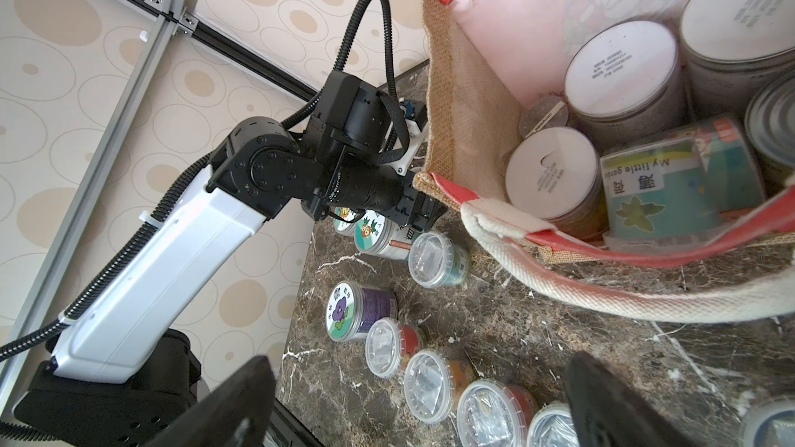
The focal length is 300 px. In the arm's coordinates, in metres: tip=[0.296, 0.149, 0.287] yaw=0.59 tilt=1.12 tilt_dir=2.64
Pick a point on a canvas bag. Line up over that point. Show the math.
Canvas bag: at (460, 118)
Where the gripper would land: (630, 364)
Offset right in the picture ≈ -0.026 m
Offset up in the picture ≈ 0.152 m
Picture right, in the arm's axes = (cos(yaw), sin(yaw)) = (cos(0.59), sin(0.59)) = (0.831, 0.556)
Picture up, in the arm's axes = (-sin(yaw), cos(yaw)) = (-0.556, 0.831)
Move = offset right · picture right + offset up · picture up = -0.026 · (0.831, 0.556) + 0.152 · (-0.556, 0.831) = (-0.106, 0.112) m
Goal = tip + move = (0.296, 0.149) + (-0.106, 0.112) = (0.190, 0.261) m
Distance to move = √((-0.106)² + 0.112²) = 0.154 m
Lined up before moving (within 0.02 m)? 0.154 ≥ 0.02, so no
